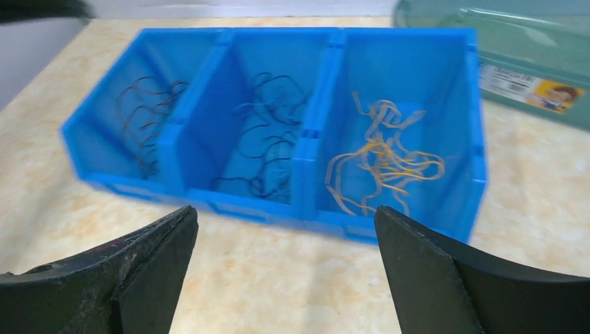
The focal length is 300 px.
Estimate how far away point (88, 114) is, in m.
0.379
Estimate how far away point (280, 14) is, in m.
0.630
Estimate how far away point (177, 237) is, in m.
0.122
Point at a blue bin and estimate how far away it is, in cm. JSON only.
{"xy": [410, 67], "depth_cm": 38.1}
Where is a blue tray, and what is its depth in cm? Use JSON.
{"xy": [216, 121], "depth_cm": 38.4}
